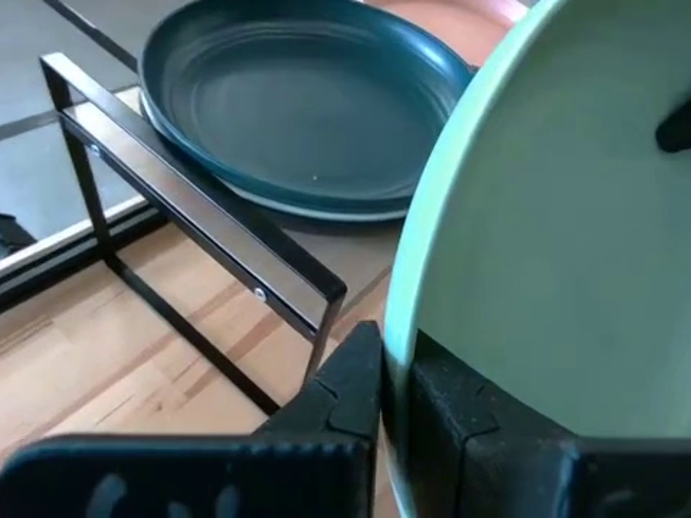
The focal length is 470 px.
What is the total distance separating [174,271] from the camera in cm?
38.8

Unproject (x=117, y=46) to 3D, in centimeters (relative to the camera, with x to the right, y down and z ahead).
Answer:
(-102.4, -95.3, 208.8)

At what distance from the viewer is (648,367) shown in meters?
0.172

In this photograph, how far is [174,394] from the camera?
323mm

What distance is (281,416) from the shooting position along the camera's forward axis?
0.211 ft

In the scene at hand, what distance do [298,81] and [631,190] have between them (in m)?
0.202

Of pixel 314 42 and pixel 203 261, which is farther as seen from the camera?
pixel 203 261

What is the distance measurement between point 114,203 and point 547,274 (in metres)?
0.364

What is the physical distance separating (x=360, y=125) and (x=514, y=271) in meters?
0.173

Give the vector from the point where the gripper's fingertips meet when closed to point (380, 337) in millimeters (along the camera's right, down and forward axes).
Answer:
(-4, -4, -14)

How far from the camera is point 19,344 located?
12.62 inches

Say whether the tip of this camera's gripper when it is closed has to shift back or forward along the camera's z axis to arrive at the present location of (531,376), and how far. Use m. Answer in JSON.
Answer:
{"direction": "forward", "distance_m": 0.034}

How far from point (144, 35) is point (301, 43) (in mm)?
2348

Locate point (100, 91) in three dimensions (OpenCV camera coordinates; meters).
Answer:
(-0.122, -0.084, 0.232)

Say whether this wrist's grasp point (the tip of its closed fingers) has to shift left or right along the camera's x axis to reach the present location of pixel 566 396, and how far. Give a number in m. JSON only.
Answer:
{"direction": "right", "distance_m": 0.062}

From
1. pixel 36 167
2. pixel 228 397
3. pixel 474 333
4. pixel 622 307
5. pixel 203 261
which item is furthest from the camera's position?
pixel 36 167

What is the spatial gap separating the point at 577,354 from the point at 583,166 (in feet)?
0.203

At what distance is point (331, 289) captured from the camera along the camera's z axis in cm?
18.5

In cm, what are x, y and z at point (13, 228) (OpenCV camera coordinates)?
(-66.1, -6.2, 92.4)

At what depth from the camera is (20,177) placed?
5.000ft

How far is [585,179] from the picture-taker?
0.143 metres

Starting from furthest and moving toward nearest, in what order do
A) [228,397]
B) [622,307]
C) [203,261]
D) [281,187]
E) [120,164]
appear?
[203,261]
[228,397]
[120,164]
[281,187]
[622,307]

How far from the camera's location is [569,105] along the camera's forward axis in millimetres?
130

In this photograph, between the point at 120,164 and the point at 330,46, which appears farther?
the point at 330,46

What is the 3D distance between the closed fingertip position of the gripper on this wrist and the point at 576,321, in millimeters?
78

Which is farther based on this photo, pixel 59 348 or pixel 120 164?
pixel 59 348

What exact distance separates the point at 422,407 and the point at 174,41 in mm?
260
